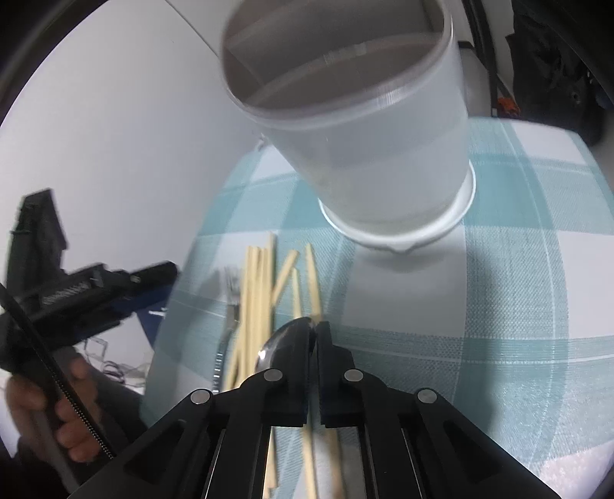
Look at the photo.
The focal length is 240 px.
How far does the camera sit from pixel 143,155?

66.5 centimetres.

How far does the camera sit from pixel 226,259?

22.5 centimetres.

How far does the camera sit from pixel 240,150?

105.8 centimetres.

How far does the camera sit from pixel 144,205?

72.4 centimetres.

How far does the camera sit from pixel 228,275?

21.3 centimetres.

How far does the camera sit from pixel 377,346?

12.9 centimetres.

